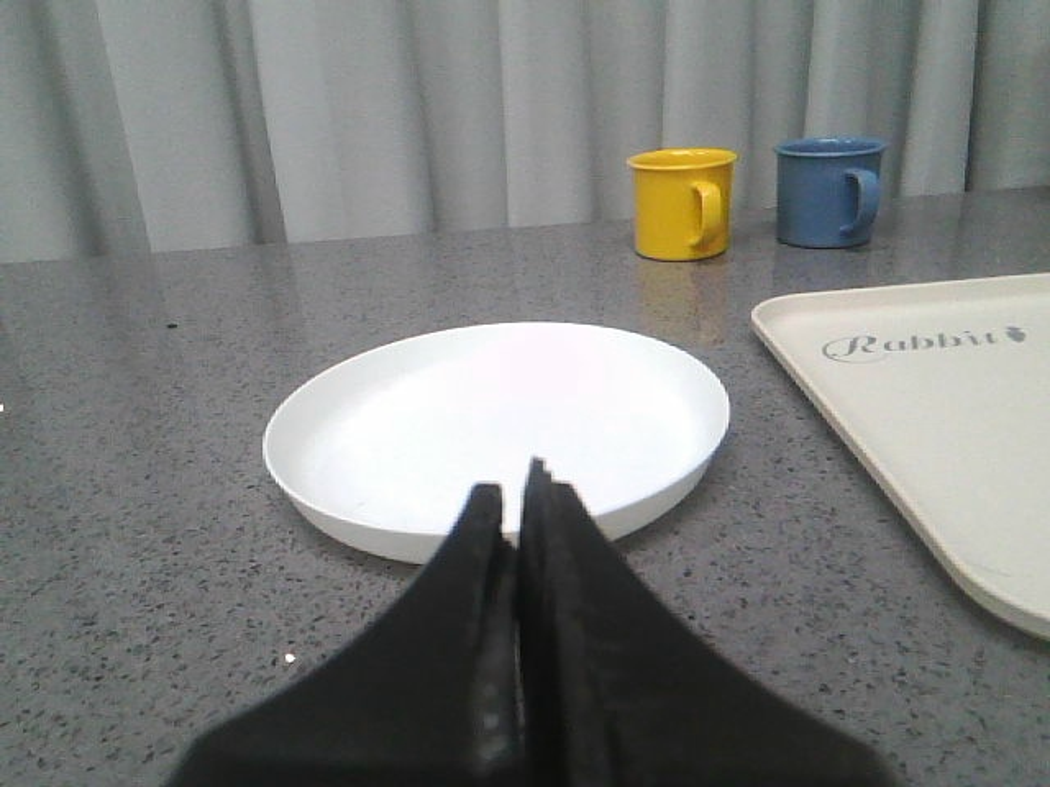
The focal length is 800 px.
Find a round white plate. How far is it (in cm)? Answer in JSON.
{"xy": [494, 427], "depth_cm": 35.4}
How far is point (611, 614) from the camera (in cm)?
8.1
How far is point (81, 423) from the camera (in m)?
0.40
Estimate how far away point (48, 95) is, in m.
0.69
